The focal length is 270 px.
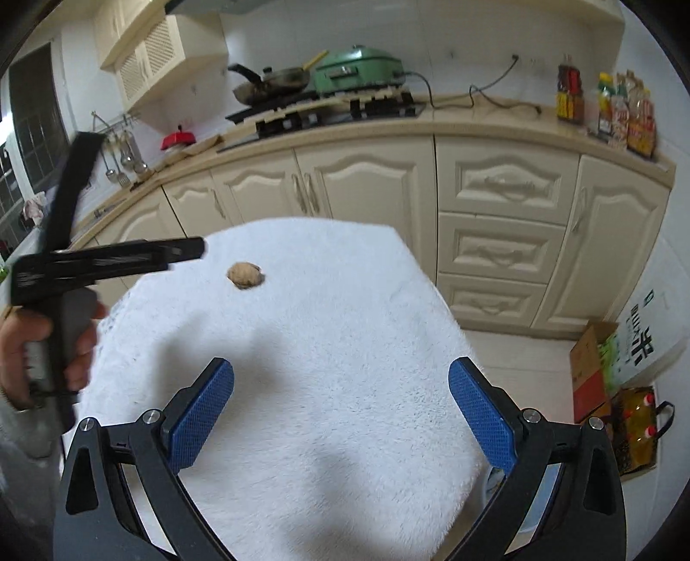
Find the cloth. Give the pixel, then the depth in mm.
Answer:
(346, 344), 208 mm

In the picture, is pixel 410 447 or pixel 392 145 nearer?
pixel 410 447

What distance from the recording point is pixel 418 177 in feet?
2.064

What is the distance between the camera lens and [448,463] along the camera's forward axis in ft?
0.398

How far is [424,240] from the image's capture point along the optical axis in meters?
0.760

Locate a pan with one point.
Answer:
(271, 83)

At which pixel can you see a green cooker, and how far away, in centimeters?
(359,70), 54.9 centimeters

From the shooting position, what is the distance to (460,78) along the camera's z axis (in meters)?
0.753

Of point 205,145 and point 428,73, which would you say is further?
point 205,145

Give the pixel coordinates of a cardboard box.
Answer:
(590,367)

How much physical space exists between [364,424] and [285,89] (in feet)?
3.237

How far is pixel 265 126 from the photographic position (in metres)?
0.831

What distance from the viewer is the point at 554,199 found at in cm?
49.0

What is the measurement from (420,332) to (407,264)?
0.271 ft

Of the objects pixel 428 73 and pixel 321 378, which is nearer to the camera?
pixel 321 378

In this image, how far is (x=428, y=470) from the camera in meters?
0.121

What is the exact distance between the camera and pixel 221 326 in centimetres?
25.9

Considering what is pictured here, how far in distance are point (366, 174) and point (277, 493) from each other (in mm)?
710

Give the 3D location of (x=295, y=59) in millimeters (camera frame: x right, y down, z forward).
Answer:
(-200, -1058, 911)

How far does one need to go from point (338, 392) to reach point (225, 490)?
0.112 m

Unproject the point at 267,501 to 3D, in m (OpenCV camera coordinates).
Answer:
(-0.045, 0.138, 0.122)
